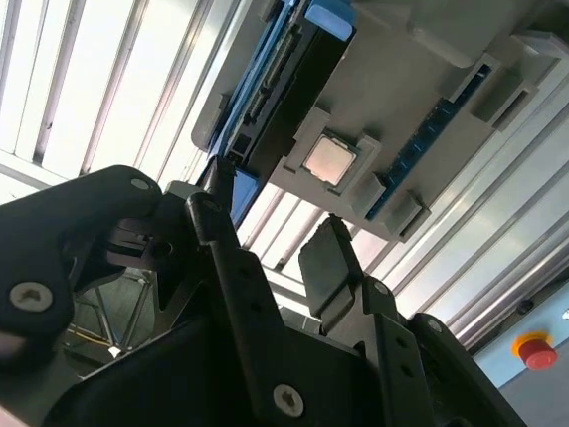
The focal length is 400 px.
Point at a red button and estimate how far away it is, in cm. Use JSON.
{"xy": [539, 356], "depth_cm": 37.2}
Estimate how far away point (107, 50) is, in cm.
29.3
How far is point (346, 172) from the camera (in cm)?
31.8
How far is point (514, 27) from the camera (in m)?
0.267
